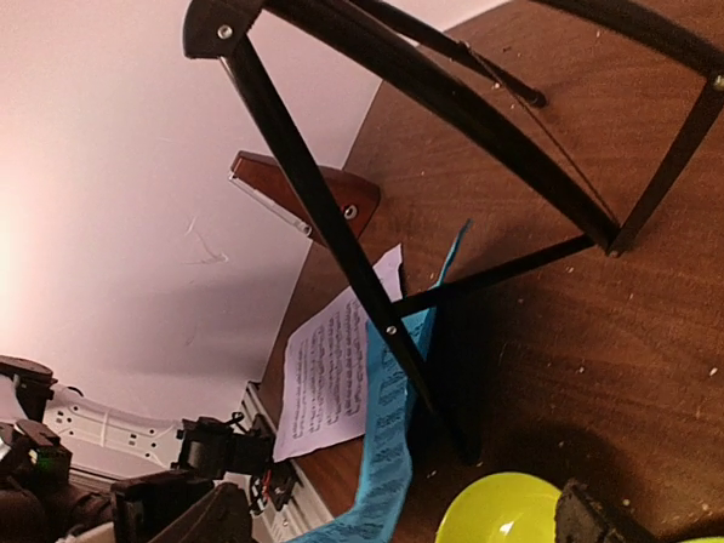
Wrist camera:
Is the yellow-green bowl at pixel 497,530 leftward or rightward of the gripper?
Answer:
right
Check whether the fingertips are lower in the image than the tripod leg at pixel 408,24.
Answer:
yes
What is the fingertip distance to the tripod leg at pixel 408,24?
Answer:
around 26.9cm
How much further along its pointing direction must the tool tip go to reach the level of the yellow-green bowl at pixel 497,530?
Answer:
around 9.3cm
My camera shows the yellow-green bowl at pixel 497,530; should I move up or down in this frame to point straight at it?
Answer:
down
